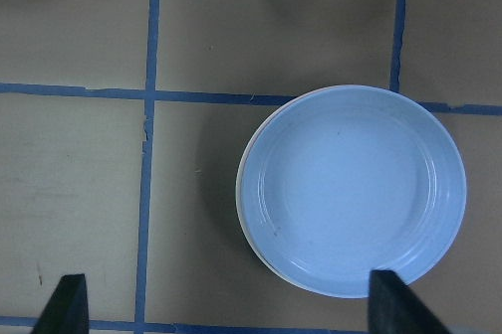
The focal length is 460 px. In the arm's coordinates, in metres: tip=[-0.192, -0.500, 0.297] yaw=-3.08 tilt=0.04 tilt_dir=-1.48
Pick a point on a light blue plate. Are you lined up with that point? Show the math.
Light blue plate: pixel (351, 177)
Going straight down, the gripper lands at: (201, 153)
Gap right in the image ≈ 0.149 m
Gap up in the image ≈ -0.023 m
Image right, in the arm's axes = (cos(yaw), sin(yaw)) = (cos(-3.08), sin(-3.08)) = (-0.998, -0.062)
Image up, in the arm's axes = (-sin(yaw), cos(yaw)) = (0.062, -0.998)
Move = gap right · image right + gap up · image up = 0.149 · (-0.998, -0.062) + (-0.023) · (0.062, -0.998) = (-0.150, 0.014) m
Goal = tip + move = (-0.192, -0.500) + (-0.150, 0.014) = (-0.342, -0.486) m
Length of the move = √((-0.150)² + 0.014²) = 0.151 m
Lined up (within 0.02 m)? 0.151 ≥ 0.02, so no
